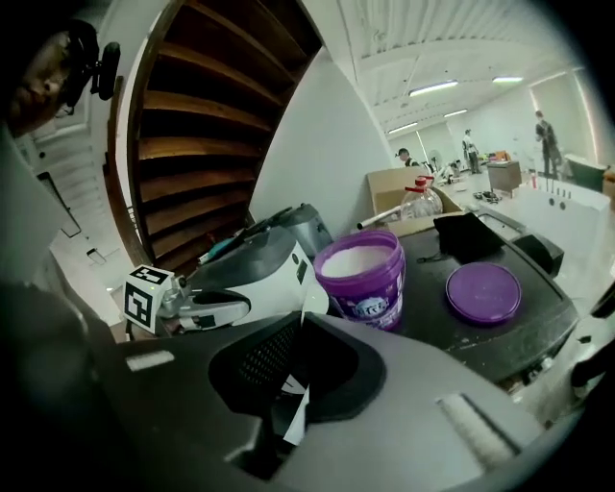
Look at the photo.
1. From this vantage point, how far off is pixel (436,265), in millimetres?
310 mm, roughly.
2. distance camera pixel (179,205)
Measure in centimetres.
Depth: 98.1 cm.
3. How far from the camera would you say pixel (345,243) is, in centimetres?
Estimated at 34.4 cm.
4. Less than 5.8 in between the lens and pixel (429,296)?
Nope.
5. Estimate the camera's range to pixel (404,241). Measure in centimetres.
Maybe 49.0 cm.
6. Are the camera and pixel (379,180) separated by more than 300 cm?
Nope.
